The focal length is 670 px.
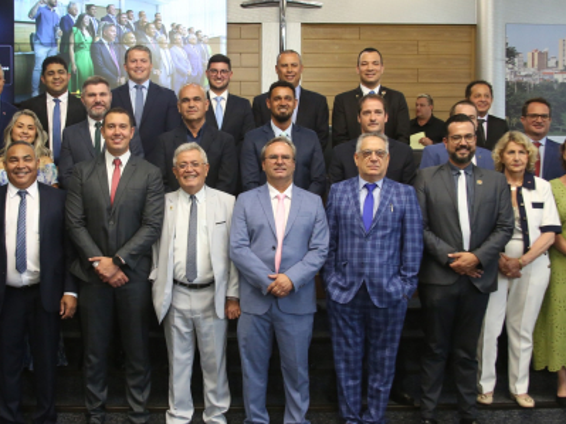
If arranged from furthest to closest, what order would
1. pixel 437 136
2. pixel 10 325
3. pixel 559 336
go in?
pixel 437 136 > pixel 559 336 > pixel 10 325

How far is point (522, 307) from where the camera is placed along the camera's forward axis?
396 centimetres

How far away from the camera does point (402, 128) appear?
4.84 meters

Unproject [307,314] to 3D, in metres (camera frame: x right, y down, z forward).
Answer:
(0.13, 0.54, 3.56)

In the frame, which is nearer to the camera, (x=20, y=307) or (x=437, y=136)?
(x=20, y=307)

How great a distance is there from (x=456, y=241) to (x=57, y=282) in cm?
214

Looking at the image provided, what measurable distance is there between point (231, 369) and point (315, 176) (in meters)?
1.31

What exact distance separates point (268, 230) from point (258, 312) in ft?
1.42

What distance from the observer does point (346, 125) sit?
478 centimetres

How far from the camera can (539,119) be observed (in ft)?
14.9

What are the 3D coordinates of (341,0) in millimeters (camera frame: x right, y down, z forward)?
(602, -2212, 7119)

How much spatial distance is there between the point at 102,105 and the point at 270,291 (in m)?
1.62

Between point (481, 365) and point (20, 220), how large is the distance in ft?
8.84

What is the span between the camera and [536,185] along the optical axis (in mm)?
4027

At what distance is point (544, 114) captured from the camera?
4530mm

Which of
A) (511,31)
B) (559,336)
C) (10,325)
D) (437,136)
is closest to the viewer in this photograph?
(10,325)

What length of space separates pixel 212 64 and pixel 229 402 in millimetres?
2256

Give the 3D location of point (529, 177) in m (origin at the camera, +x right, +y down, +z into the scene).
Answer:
(1.42, -0.20, 4.02)

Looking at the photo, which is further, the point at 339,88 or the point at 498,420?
the point at 339,88

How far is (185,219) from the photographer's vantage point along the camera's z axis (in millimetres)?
3588

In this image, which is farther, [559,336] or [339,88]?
[339,88]

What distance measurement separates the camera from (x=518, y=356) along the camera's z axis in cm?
398

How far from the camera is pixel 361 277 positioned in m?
3.51
